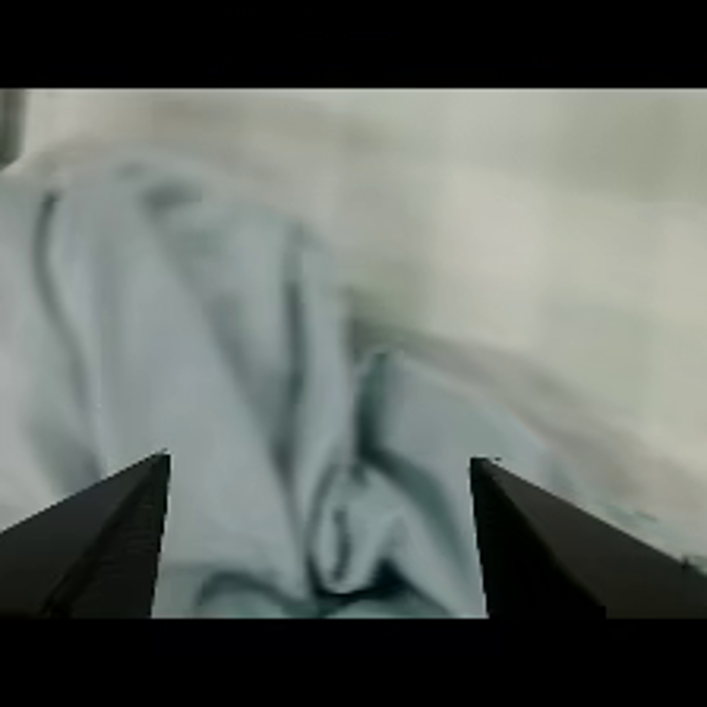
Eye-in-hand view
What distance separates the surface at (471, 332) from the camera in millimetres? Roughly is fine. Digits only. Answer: 274
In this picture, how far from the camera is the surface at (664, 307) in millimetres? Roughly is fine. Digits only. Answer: 260
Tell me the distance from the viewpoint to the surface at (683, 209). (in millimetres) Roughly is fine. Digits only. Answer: 257
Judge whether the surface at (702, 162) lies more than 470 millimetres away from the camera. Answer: no
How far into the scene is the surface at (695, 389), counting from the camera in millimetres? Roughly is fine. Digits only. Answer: 259
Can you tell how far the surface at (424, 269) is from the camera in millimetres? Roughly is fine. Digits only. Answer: 278
